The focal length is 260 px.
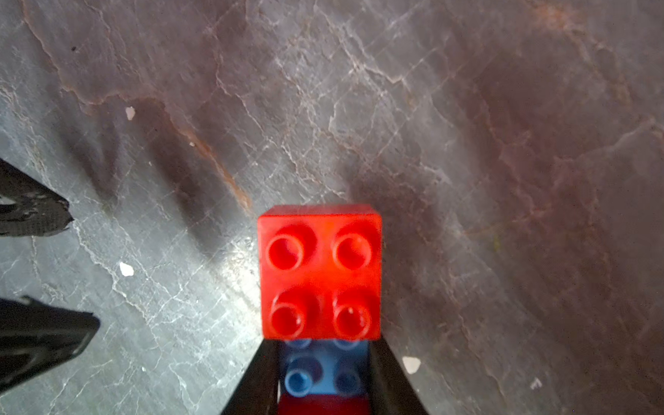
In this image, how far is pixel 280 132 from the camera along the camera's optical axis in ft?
0.42

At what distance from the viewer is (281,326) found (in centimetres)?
6.6

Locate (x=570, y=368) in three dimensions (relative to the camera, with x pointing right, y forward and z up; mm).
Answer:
(115, 133, -73)

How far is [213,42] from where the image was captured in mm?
127

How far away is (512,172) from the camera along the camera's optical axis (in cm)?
12.8

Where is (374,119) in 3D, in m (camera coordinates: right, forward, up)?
(0.021, 0.128, 0.041)

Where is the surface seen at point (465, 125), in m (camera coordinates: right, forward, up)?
(0.064, 0.127, 0.037)

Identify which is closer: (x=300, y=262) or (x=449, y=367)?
(x=300, y=262)

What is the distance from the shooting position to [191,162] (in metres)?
0.13

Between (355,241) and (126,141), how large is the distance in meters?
0.14

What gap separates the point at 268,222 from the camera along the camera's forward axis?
2.59 inches

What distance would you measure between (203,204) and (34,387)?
0.14 m

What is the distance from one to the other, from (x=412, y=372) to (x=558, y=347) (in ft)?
0.23

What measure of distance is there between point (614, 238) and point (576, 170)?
34 mm

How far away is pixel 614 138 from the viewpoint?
0.13 meters

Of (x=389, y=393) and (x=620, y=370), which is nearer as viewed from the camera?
(x=389, y=393)

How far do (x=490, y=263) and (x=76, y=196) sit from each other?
0.22 metres

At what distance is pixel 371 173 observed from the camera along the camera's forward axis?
5.10 inches

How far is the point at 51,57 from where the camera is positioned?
130mm

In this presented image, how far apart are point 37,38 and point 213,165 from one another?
4.71 inches
